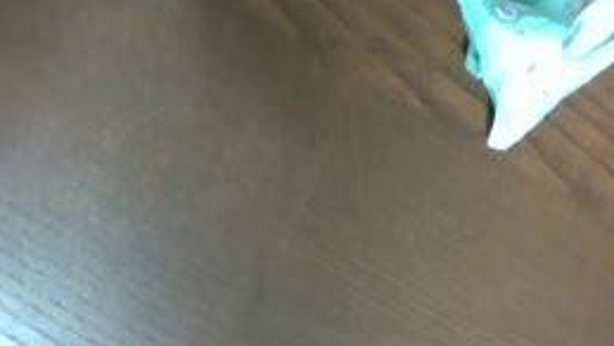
Operator: What distance separates the surface at [458, 122] from the camera, in centimeters?
Robot: 38.3
Operator: For this image, determine the depth of the surface at [499, 268]. Use centimeters.
Robot: 38.9
Operator: Along the viewing direction, how far away is the surface at [574, 342], in centimeters?
Robot: 39.9
Operator: how far is the surface at [155, 50] from the surface at [574, 342] in real life
Use centimeters.
Robot: 25.7
Operator: Please tell me the depth of the surface at [430, 261] as seen from the camera. Use centimeters.
Robot: 38.1
Operator: quick q: the surface at [325, 81] under 50 cm from the cam? Return a boolean.
Robot: true
